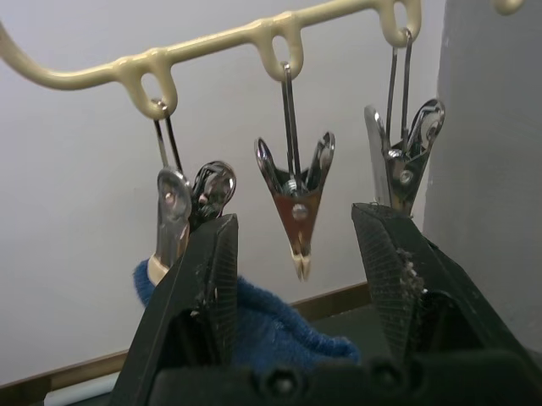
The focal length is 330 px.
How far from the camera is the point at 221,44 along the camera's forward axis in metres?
0.143

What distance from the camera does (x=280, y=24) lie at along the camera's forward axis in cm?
14.3

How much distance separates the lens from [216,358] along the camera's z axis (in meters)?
0.069

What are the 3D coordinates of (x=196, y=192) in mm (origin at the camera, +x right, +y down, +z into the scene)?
(-30, -4, 126)

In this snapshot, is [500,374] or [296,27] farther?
[296,27]

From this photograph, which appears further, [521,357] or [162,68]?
[162,68]

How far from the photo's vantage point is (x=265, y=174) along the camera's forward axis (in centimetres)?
14.2

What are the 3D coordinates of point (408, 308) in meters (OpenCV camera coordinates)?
(0.028, 0.022, 0.069)

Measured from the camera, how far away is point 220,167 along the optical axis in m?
0.136

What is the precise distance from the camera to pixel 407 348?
0.228 feet

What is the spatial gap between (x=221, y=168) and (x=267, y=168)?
0.020 m

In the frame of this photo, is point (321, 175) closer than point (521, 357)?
No

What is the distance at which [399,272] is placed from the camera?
0.071 metres

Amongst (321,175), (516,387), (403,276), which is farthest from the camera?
(321,175)

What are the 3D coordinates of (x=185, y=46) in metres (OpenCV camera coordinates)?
(-0.038, -0.067, 0.141)

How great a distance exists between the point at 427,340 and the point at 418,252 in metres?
0.018

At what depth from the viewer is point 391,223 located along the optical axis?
83 mm

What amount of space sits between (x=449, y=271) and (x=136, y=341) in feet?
0.208

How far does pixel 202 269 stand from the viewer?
0.239ft

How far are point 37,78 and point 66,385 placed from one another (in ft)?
3.689

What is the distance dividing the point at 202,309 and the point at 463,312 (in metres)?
0.050

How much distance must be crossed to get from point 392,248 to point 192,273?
45mm

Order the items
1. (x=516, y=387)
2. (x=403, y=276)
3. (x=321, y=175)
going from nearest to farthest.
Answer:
(x=516, y=387) < (x=403, y=276) < (x=321, y=175)
